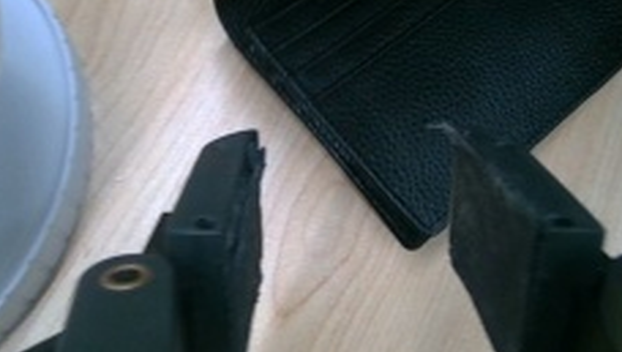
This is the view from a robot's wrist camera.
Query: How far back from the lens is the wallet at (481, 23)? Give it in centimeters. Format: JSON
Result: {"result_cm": 19.5}
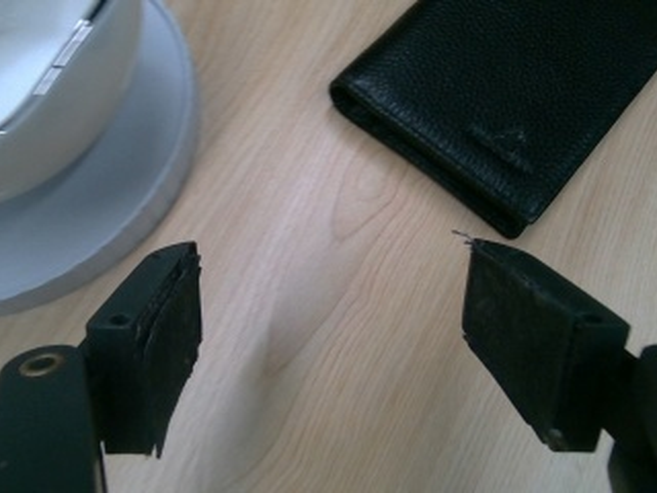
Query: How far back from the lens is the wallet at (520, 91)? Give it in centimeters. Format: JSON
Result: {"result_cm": 18.0}
